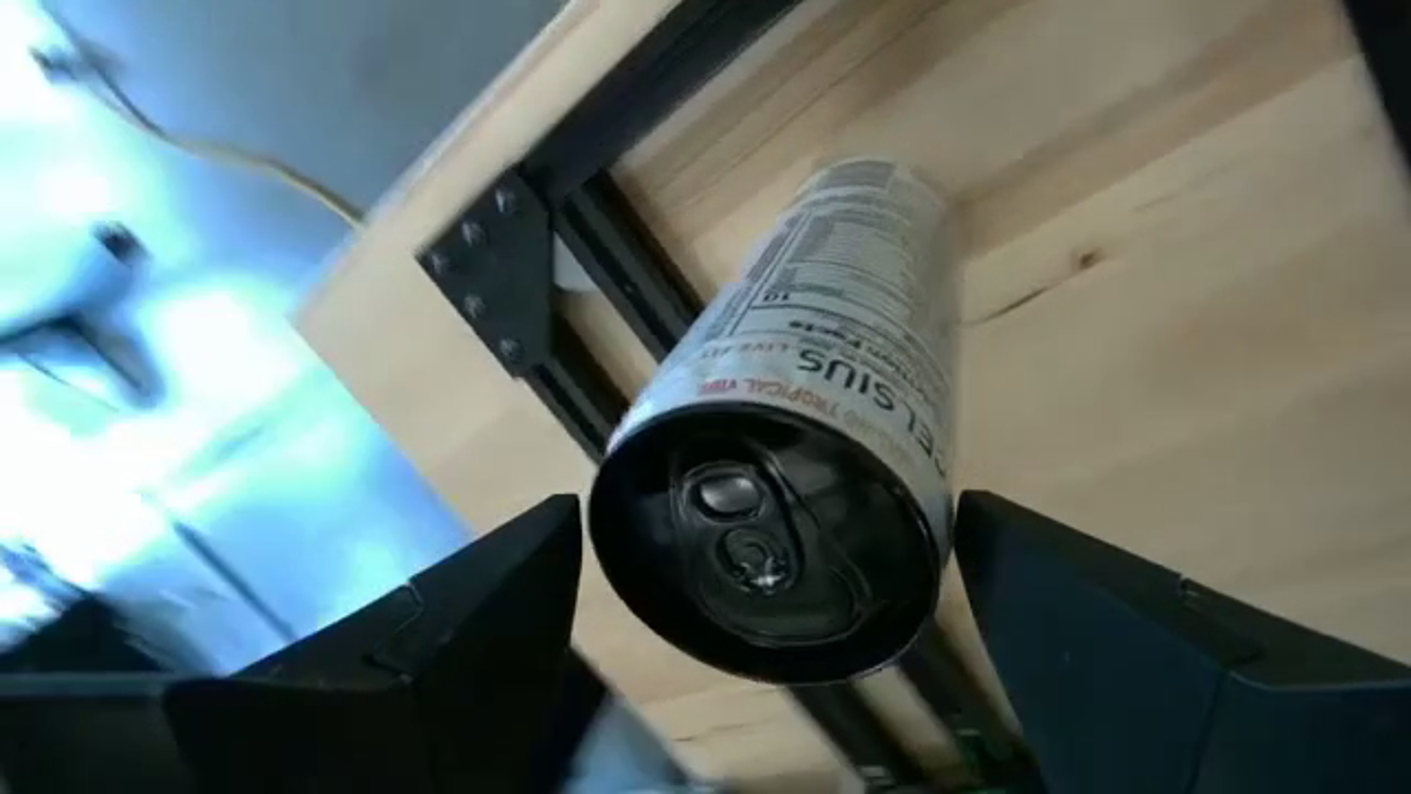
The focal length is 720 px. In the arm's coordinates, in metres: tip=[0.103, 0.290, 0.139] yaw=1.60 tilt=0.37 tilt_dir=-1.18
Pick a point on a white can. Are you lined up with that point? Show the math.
White can: pixel (805, 420)
Where the gripper would land: (776, 528)
Error right in the image: about 0.006 m
Error up in the image: about 0.024 m
Image right, in the arm's axes = (cos(yaw), sin(yaw)) = (cos(1.60), sin(1.60)) = (-0.029, 1.000)
Image up, in the arm's axes = (-sin(yaw), cos(yaw)) = (-1.000, -0.029)
Move = error right * image right + error up * image up = 0.006 * (-0.029, 1.000) + 0.024 * (-1.000, -0.029) = (-0.024, 0.005) m
New position = tip + move = (0.103, 0.290) + (-0.024, 0.005) = (0.079, 0.295) m
Length of the move = sqrt((-0.024)^2 + 0.005^2) = 0.025 m
Lined up (within 0.02 m)? 0.025 >= 0.02, so no
